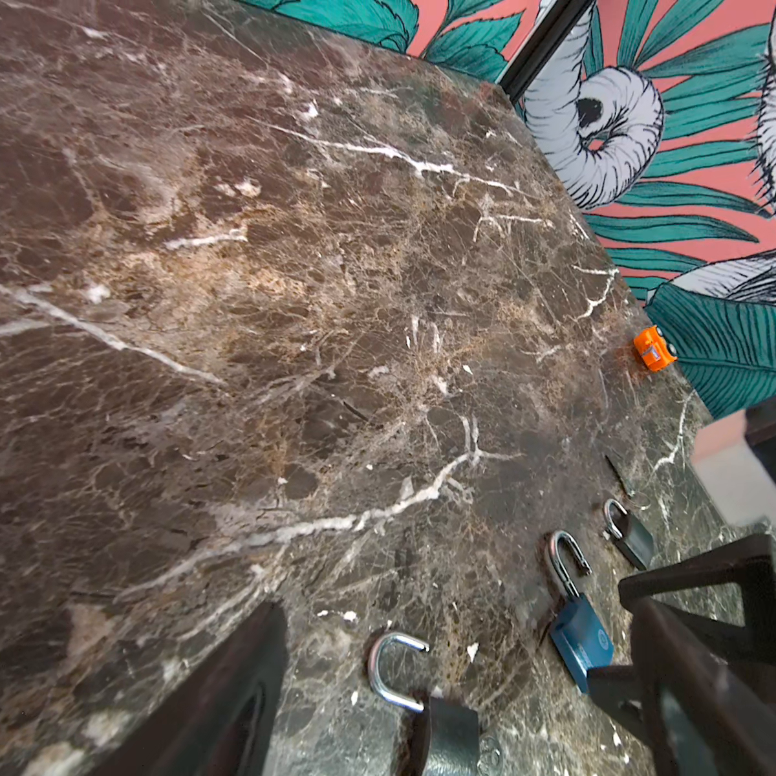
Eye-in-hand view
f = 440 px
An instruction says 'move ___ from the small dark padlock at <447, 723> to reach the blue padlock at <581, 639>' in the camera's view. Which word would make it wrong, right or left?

left

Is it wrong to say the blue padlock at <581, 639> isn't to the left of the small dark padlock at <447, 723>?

no

